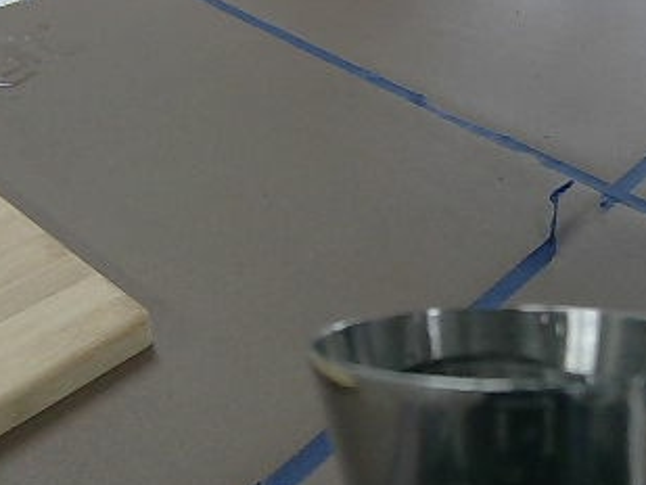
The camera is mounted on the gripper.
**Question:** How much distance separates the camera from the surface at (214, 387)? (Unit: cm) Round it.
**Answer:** 39 cm

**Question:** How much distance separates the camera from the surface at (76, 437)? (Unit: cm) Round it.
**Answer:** 37 cm

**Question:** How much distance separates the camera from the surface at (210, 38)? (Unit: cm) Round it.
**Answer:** 63 cm

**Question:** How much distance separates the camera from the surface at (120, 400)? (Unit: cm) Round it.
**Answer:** 39 cm

